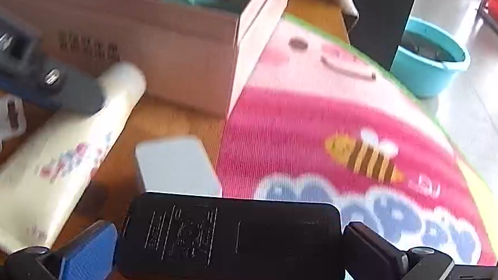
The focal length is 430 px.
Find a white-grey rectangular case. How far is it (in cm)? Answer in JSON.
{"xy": [177, 170], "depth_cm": 19.5}
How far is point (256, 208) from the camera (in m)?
0.134
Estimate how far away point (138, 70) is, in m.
0.254
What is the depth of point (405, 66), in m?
1.225
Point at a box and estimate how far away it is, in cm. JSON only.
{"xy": [154, 17], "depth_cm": 23.3}
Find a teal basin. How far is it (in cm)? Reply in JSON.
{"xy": [431, 67], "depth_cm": 119.8}
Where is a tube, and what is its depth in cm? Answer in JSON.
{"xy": [58, 164], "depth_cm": 17.9}
